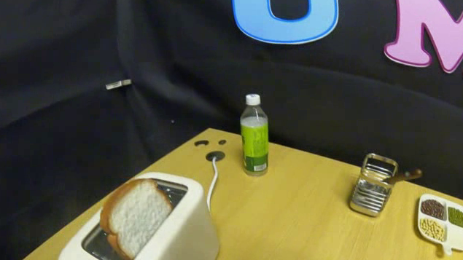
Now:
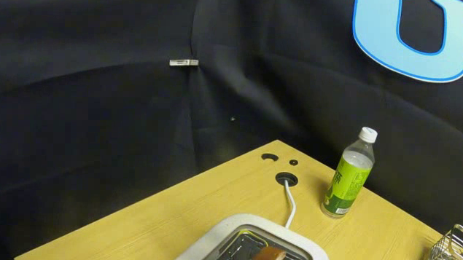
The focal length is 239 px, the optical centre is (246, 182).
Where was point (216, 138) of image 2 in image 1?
[162, 141]
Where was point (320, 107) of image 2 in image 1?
[232, 92]
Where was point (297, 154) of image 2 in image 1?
[226, 135]
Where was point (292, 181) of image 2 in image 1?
[220, 157]
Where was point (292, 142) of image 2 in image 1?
[222, 127]
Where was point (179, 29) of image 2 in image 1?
[107, 56]
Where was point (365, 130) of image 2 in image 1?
[249, 97]
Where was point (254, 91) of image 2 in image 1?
[180, 93]
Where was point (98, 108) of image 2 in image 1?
[59, 136]
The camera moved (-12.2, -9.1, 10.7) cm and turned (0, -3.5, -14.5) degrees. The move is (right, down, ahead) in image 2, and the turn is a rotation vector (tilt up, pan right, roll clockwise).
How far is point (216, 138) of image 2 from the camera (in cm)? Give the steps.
Match in image 1: (162, 141)
Lens distortion: too large to triangulate
Depth by eye ≈ 91.0 cm
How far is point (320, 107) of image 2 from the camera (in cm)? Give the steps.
Match in image 1: (232, 92)
Lens distortion: too large to triangulate
Depth by eye ≈ 62.1 cm
